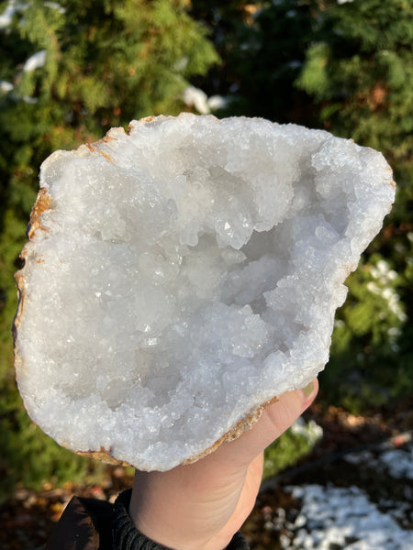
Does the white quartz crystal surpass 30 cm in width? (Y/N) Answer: N
